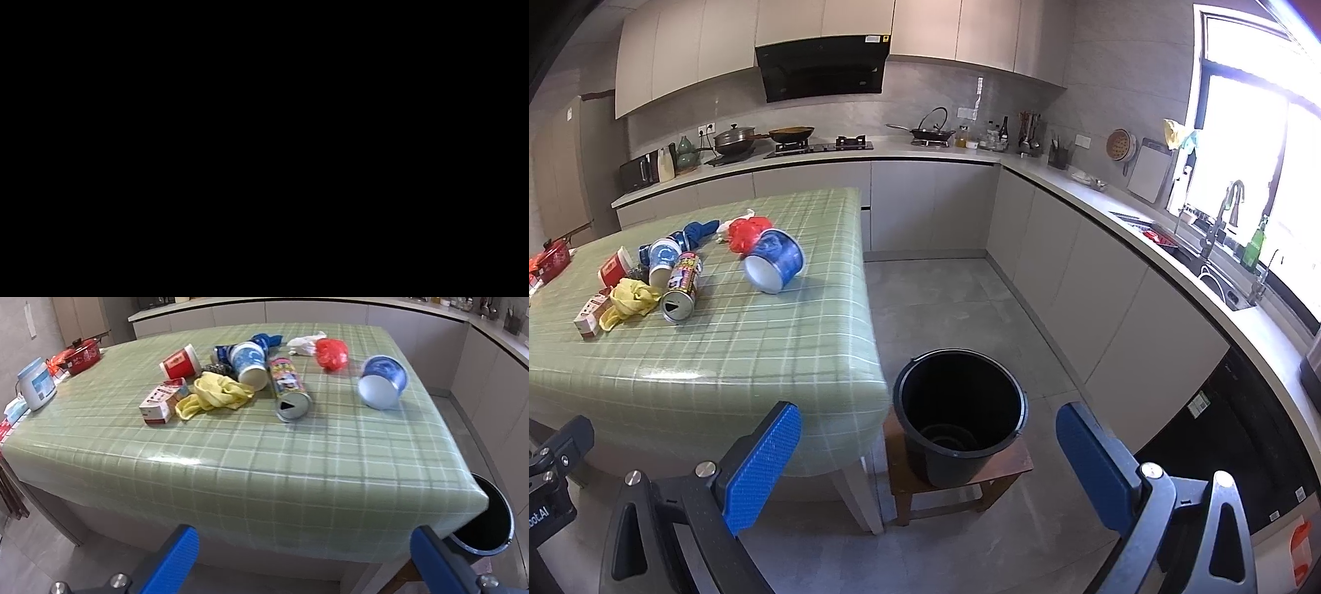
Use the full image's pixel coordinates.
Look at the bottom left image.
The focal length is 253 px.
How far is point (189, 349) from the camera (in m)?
0.455
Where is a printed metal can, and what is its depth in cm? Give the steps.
Location: (289, 388)
Edges: (275, 391), (302, 385)
Apparent span = sqrt((302 - 275)**2 + (391 - 385)**2) = 28 px
True span ~ 4.1 cm
Depth = focal length * true span / apparent span = 253 * 4.1 / 28 = 37.0 cm
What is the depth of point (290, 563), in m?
0.871
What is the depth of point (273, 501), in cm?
29.5
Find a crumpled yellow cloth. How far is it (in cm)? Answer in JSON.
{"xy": [216, 395], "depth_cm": 37.5}
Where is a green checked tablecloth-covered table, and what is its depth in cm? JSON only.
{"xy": [243, 462], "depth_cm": 31.1}
